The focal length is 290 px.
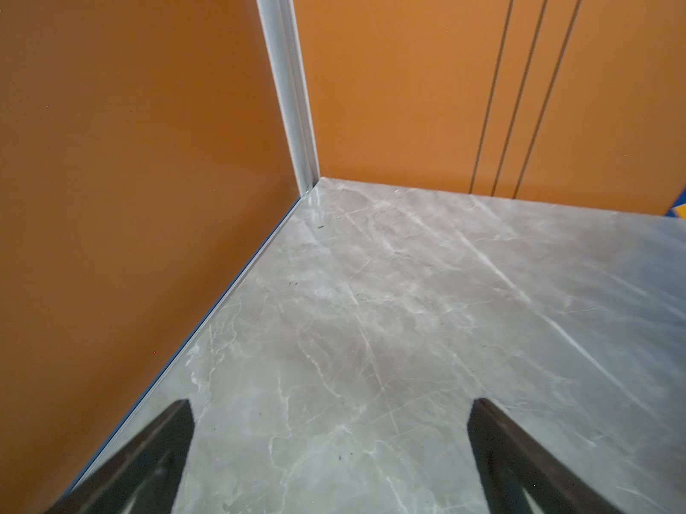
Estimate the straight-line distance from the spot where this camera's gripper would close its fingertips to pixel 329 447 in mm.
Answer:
227

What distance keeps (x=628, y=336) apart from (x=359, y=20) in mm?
527

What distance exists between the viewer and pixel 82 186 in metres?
0.28

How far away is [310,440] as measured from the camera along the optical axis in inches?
11.39

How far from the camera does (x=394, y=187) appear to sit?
582 millimetres

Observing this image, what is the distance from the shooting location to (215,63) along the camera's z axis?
0.39 meters

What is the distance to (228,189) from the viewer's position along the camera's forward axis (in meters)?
0.44

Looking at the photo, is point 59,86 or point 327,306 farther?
point 327,306

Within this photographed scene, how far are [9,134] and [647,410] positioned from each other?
0.60 m

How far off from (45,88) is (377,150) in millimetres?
469

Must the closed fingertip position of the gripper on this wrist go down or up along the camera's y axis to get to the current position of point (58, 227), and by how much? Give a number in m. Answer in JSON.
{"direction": "up", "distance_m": 0.076}

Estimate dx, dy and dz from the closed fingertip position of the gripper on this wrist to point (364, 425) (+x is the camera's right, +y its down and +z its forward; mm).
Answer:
(25, 109, 199)

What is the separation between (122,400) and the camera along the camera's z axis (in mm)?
332

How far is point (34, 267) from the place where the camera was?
0.25 meters

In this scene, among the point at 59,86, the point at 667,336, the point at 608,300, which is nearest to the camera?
the point at 59,86

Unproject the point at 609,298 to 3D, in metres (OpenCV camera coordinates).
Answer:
(0.324, 0.047, 0.366)

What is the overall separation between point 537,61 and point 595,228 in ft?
0.80

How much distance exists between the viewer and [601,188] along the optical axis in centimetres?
47.7

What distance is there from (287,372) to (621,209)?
0.57 m

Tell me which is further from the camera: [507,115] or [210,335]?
[507,115]

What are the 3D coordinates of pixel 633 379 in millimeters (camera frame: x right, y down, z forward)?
(289, 114, 302)

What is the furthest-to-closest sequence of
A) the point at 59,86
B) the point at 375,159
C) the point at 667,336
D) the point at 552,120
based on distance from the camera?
the point at 375,159
the point at 552,120
the point at 667,336
the point at 59,86

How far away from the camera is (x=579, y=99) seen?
1.367 feet

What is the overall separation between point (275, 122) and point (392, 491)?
529mm

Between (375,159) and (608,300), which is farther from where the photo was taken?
(375,159)

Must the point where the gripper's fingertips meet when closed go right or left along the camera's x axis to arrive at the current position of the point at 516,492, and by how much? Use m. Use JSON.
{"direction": "right", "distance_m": 0.053}

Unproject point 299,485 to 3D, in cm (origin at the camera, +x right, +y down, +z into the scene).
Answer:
(-4.0, 19.6, 26.5)
